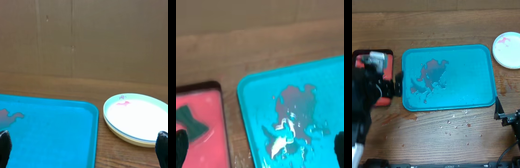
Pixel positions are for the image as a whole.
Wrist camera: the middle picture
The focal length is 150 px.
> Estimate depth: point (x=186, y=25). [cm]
48.9 cm or so.
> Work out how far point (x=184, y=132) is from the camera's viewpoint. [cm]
Its depth is about 9.3 cm.
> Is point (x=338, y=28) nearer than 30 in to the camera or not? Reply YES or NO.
YES
